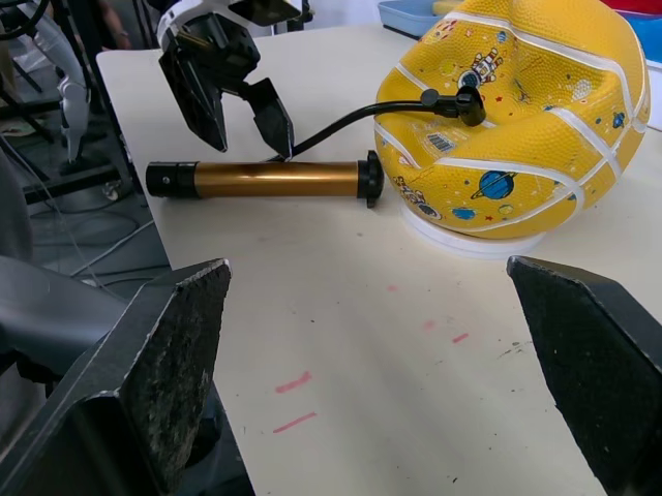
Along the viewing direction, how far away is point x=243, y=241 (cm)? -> 30.5 cm
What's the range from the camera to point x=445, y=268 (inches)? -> 11.2 in
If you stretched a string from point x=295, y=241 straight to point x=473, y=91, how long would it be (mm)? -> 161 mm
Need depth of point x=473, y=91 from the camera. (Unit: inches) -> 10.6 in
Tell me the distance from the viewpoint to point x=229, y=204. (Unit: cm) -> 34.2 cm
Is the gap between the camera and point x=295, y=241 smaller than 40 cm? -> Yes
